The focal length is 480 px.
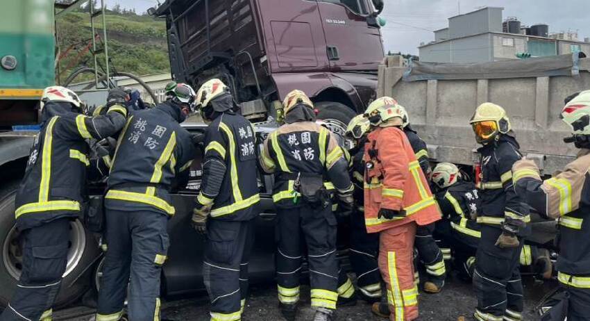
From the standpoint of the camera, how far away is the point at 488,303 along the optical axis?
3.41 metres

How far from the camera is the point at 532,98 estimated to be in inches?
169

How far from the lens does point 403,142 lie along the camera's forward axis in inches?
146

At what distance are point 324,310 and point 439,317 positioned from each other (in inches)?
37.9

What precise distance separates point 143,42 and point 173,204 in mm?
38660

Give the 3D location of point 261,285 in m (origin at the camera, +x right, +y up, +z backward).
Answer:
(-0.31, -1.15, -4.46)

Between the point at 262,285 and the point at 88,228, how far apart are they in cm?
170

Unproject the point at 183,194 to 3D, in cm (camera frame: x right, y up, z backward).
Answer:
(-86, -27, -374)

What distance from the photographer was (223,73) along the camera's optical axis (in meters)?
7.21

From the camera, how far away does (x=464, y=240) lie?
439 cm

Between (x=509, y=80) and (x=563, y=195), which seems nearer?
(x=563, y=195)

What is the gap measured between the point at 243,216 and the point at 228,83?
3854 mm

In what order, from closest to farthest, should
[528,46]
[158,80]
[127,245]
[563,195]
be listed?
[563,195] < [127,245] < [158,80] < [528,46]

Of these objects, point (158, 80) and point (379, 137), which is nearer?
point (379, 137)

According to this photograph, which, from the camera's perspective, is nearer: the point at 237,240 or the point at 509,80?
the point at 237,240

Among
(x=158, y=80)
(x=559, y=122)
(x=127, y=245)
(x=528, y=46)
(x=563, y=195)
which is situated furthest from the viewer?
(x=528, y=46)

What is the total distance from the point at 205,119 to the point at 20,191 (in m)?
1.38

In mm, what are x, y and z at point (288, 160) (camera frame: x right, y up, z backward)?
(-52, 3, -3803)

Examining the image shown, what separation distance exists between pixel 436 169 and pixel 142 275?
9.28 feet

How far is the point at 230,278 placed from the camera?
3.49 metres

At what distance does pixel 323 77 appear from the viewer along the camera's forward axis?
6801mm

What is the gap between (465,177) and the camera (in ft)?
15.7

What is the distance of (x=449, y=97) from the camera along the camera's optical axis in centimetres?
500
